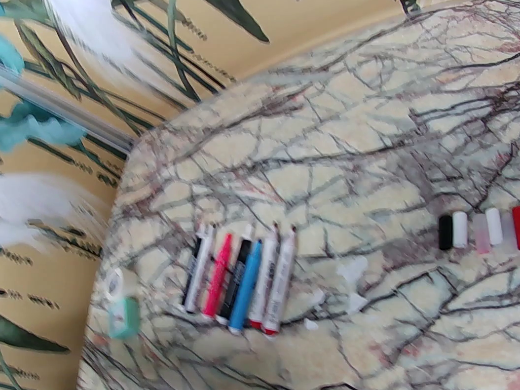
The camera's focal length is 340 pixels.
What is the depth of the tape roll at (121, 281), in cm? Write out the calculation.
Real span ~ 5.8 cm
Opposite edges: (121, 267), (121, 299)
Span in pixels = 299 - 267 = 32 px
Depth = focal length * real span / span in pixels = 340 * 5.8 / 32 = 61.6 cm
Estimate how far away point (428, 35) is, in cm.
33.1
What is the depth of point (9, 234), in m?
0.651
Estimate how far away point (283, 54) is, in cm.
53.8
